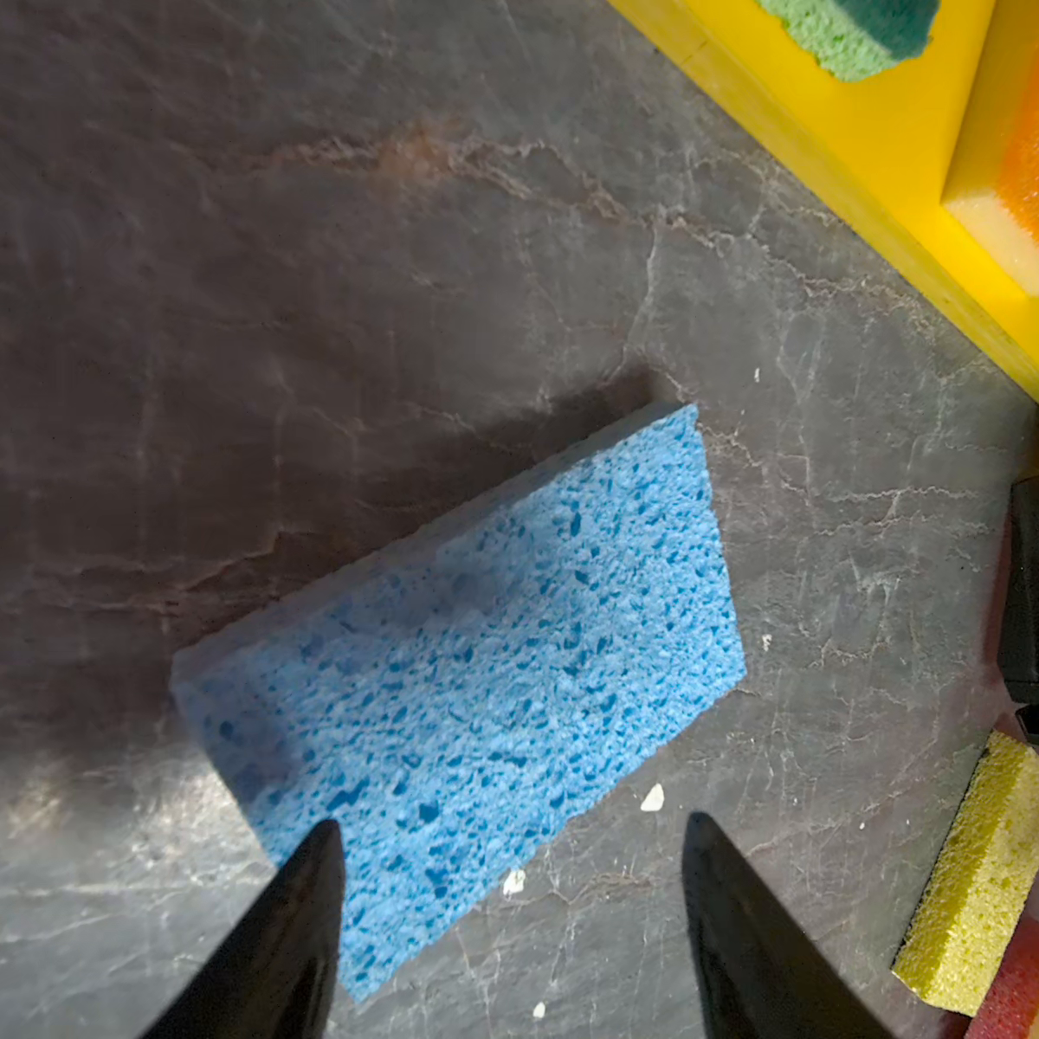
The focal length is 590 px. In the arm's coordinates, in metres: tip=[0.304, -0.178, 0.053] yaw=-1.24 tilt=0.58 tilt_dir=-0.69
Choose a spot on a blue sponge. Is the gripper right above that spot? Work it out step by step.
Blue sponge: pixel (471, 648)
Going straight down, the gripper lands at: (437, 759)
Gap right in the image ≈ 0.008 m
Gap up in the image ≈ 0.021 m
Image right, in the arm's axes = (cos(yaw), sin(yaw)) = (cos(-1.24), sin(-1.24)) = (0.325, -0.946)
Image up, in the arm's axes = (-sin(yaw), cos(yaw)) = (0.946, 0.325)
Move = gap right × image right + gap up × image up = 0.008 × (0.325, -0.946) + 0.021 × (0.946, 0.325) = (0.022, -0.001) m
Target = tip + move = (0.304, -0.178) + (0.022, -0.001) = (0.326, -0.179) m
Length of the move = √(0.022² + (-0.001)²) = 0.022 m
Lined up (within 0.02 m)? 0.022 ≥ 0.02, so no
